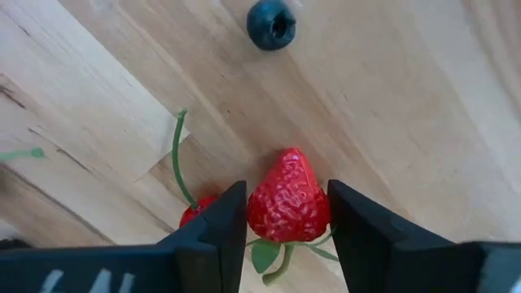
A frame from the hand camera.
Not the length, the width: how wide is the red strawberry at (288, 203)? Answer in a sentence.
That'd be about 2.8 cm.
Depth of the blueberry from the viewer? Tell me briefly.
Around 8.0 cm.
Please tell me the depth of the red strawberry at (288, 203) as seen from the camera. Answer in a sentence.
The red strawberry at (288, 203) sits about 9.3 cm away.
